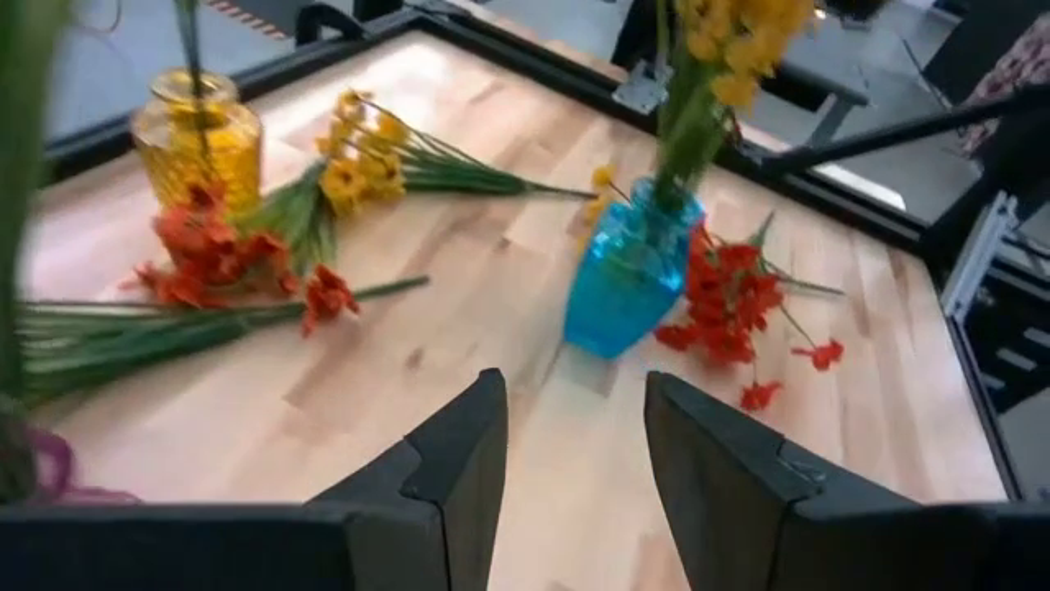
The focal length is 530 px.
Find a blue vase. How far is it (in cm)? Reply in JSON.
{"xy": [629, 284], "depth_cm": 33.6}
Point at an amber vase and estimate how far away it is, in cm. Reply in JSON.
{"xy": [187, 163], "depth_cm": 32.3}
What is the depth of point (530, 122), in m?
0.620
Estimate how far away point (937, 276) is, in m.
0.631
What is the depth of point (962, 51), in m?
4.155
